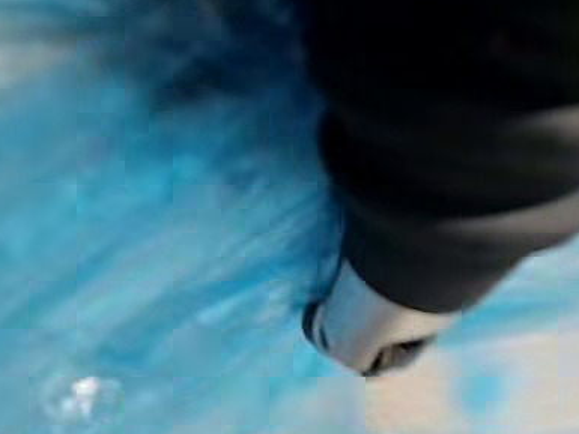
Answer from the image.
- depth to the spot at pixel (515, 221) (cm): 8.4
- camera proximity the spot at pixel (438, 308) vs the spot at pixel (545, 229): spot at pixel (545, 229)
- the spot at pixel (321, 338) depth value (cm): 13.2
- the spot at pixel (491, 132) vs the spot at pixel (439, 290) closest: spot at pixel (491, 132)
- point-to-point distance the spot at pixel (515, 221)–the spot at pixel (491, 132) (cm): 2.1
